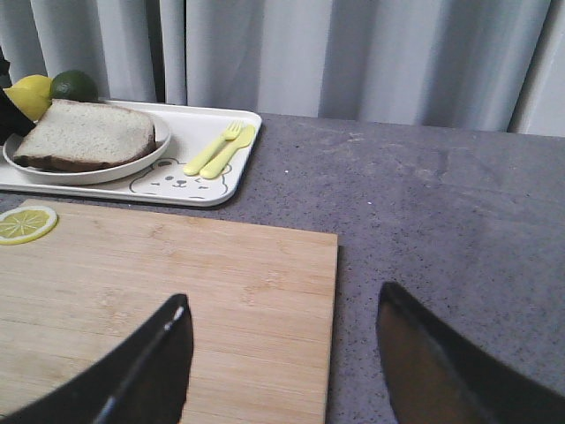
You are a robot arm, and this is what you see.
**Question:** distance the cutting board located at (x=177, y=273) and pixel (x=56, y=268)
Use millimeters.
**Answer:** It comes to 103 mm.

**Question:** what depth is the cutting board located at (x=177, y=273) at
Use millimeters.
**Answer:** 370 mm from the camera.

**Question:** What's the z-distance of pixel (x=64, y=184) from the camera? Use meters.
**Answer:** The camera is 0.500 m from pixel (x=64, y=184).

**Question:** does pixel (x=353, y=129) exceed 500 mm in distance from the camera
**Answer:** Yes.

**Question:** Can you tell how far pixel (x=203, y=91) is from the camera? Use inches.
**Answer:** It's roughly 28.9 in from the lens.

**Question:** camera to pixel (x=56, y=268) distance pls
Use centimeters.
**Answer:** 37.1 cm.

